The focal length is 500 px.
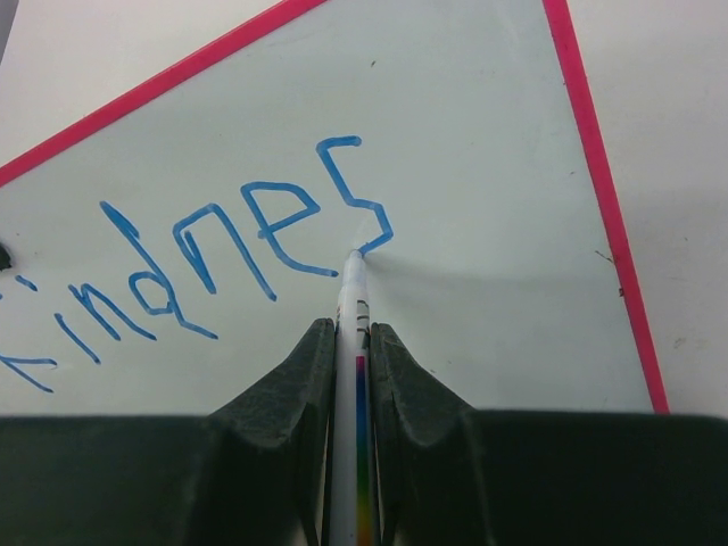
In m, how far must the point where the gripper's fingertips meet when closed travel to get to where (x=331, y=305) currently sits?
0.051

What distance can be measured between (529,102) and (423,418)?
0.112 meters

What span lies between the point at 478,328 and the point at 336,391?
9.6cm

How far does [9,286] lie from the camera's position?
218 mm

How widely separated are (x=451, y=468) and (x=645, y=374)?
0.192 m

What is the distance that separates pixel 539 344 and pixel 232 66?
0.151m

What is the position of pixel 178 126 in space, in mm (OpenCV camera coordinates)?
(-64, -51, 170)

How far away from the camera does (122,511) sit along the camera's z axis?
0.029m

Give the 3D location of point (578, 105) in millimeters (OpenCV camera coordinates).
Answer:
(65, -51, 149)

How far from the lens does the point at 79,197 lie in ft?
0.624

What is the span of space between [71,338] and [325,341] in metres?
0.169

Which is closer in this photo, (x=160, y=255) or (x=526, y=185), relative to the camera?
(x=526, y=185)

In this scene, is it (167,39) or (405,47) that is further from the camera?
(167,39)

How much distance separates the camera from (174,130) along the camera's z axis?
0.561ft

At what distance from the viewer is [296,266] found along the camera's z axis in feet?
0.630

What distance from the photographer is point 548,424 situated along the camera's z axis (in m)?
0.033

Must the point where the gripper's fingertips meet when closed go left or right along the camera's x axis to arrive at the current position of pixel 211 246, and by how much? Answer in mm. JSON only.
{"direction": "left", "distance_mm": 56}

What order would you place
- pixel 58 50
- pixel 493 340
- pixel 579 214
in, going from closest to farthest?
pixel 579 214, pixel 493 340, pixel 58 50

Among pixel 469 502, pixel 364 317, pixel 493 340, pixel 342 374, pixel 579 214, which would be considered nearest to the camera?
pixel 469 502

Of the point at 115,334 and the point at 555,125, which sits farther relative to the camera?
the point at 115,334

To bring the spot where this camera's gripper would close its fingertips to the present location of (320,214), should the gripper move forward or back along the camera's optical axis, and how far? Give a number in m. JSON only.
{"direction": "forward", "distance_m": 0.030}

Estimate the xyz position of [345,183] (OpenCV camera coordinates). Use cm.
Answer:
(-0.7, -3.1, 17.2)

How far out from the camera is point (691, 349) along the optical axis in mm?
271

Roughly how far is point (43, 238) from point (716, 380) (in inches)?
13.25

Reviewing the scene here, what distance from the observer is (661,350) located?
277 millimetres

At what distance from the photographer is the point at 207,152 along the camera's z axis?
0.173 meters

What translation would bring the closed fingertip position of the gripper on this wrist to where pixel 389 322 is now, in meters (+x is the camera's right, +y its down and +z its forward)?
(0.014, 0.002, 0.050)
